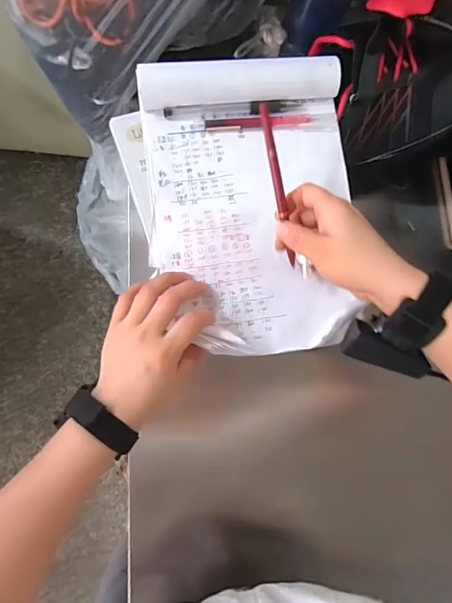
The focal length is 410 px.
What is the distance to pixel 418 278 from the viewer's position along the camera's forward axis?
30.3 centimetres

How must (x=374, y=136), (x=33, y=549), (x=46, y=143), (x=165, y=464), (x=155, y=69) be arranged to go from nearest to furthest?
1. (x=33, y=549)
2. (x=155, y=69)
3. (x=374, y=136)
4. (x=165, y=464)
5. (x=46, y=143)

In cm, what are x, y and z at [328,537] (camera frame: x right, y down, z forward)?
(15.7, 36.0, 62.3)

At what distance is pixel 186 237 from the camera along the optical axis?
0.39 m

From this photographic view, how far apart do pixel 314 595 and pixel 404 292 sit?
0.23m

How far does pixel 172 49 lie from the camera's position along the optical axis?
0.48 metres

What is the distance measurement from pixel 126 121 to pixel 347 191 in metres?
0.23

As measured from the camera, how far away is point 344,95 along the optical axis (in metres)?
0.41

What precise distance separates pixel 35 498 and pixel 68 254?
1.00m

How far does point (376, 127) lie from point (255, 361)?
1.439ft

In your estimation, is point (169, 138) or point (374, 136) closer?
point (169, 138)

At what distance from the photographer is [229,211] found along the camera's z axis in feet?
1.30

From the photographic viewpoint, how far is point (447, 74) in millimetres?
398

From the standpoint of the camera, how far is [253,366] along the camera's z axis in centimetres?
73.9

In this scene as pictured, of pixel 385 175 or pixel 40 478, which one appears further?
pixel 385 175

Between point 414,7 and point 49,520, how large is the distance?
53.4 cm

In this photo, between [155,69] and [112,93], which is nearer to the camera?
[155,69]

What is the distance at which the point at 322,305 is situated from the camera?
38.6cm

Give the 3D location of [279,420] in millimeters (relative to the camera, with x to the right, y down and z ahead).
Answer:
(93, 207, 713)

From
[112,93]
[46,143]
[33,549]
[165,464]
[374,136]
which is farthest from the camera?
[46,143]

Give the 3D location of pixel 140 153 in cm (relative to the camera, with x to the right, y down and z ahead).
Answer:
(-8.3, -14.4, 39.6)

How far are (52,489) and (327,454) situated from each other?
48.4 cm

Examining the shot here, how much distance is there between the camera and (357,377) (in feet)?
2.33
